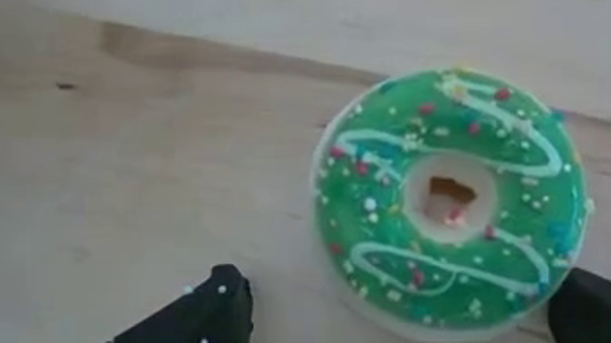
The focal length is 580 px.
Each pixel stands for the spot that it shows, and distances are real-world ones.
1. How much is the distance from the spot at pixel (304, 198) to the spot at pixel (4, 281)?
approximately 0.064 m
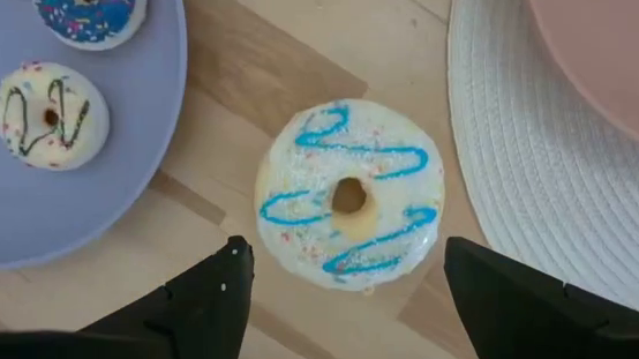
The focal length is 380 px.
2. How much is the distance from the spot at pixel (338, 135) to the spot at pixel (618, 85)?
approximately 0.121 m
